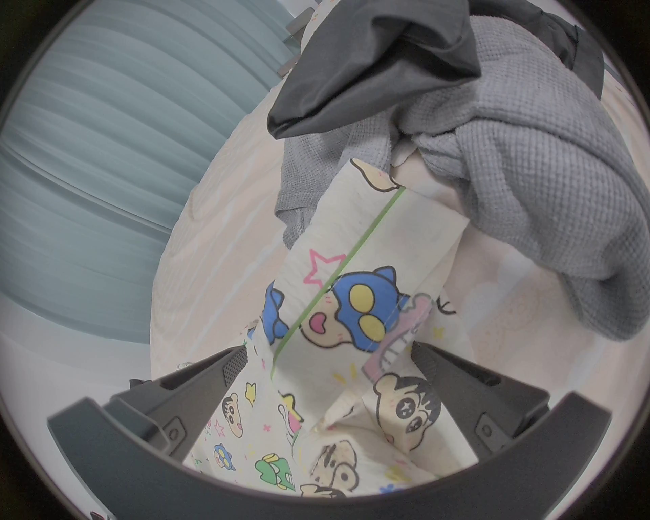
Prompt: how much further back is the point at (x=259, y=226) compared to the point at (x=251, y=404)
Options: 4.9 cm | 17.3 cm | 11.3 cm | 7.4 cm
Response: 7.4 cm

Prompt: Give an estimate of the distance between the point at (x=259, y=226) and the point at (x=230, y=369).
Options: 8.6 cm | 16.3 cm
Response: 16.3 cm

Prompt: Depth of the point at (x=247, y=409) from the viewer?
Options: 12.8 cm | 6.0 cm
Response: 12.8 cm

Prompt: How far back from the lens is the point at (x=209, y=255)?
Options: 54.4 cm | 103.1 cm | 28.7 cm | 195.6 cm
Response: 28.7 cm

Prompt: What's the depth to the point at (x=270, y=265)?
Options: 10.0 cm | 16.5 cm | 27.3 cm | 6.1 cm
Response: 16.5 cm

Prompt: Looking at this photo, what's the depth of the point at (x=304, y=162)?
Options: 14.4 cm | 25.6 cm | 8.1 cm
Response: 14.4 cm

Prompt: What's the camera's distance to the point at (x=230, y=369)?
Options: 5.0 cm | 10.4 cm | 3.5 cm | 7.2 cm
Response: 7.2 cm

